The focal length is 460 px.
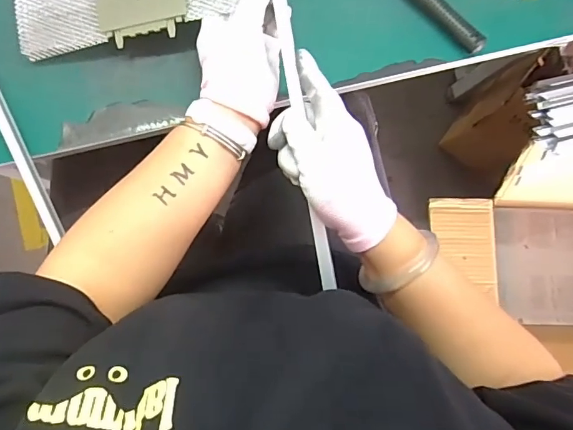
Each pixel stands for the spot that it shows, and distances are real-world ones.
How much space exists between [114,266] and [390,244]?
22.2cm

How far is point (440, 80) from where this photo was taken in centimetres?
125.1

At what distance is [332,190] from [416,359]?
0.140 metres

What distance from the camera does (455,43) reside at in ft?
1.547

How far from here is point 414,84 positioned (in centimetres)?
126.4

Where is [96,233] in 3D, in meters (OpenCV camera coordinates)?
(-0.152, 0.014, 0.353)

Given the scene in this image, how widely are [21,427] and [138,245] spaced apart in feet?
0.527

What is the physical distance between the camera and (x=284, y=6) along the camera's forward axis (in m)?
0.394

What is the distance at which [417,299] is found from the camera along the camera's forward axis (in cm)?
39.7

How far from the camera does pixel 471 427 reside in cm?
27.3

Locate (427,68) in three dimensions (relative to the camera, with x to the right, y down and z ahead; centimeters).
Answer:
(14.8, -15.8, 49.0)

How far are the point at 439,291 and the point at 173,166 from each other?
0.241 meters

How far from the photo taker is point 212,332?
11.94 inches

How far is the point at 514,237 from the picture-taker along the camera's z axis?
1.072 m

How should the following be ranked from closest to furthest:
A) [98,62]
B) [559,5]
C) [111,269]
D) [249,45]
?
[111,269], [249,45], [98,62], [559,5]

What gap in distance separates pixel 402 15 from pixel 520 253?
0.769 metres

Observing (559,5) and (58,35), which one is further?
(559,5)

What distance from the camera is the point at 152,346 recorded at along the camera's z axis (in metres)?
0.288

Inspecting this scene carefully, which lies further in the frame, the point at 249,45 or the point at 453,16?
the point at 453,16

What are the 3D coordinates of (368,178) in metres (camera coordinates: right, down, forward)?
(0.068, -0.032, 0.396)

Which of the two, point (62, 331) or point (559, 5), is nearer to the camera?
point (62, 331)

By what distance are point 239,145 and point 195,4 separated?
0.142 m

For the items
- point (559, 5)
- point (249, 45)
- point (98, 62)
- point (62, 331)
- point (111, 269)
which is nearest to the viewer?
point (62, 331)
